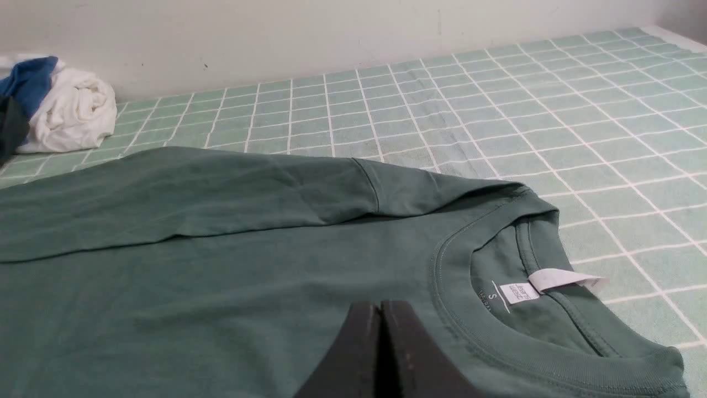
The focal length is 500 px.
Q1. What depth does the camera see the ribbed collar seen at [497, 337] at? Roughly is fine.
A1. Estimated at 0.30 metres.

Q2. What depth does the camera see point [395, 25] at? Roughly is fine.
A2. Estimated at 0.73 metres.

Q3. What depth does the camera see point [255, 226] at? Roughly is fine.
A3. Estimated at 0.43 metres.

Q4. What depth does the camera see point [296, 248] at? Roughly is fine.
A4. Estimated at 0.40 metres.

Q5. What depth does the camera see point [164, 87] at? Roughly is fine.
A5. Estimated at 0.75 metres.

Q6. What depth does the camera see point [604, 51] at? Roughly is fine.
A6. Estimated at 0.70 metres.

